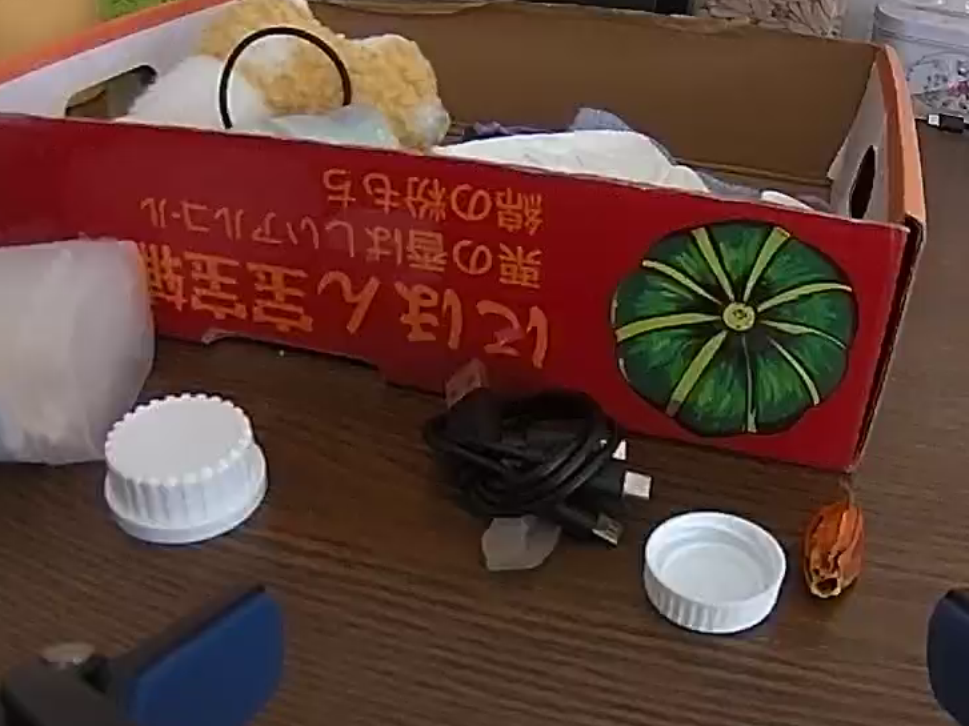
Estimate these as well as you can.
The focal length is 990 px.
<question>Which side of the small white cap at <715, 573> is the large white lid at <184, 465> not on, right or left?
A. right B. left</question>
<answer>A.</answer>
<question>Someone behind the camera is looking at the small white cap at <715, 573>. Which way should they turn their head to see the large white lid at <184, 465>, right or left?
A. left B. right</question>
<answer>A.</answer>
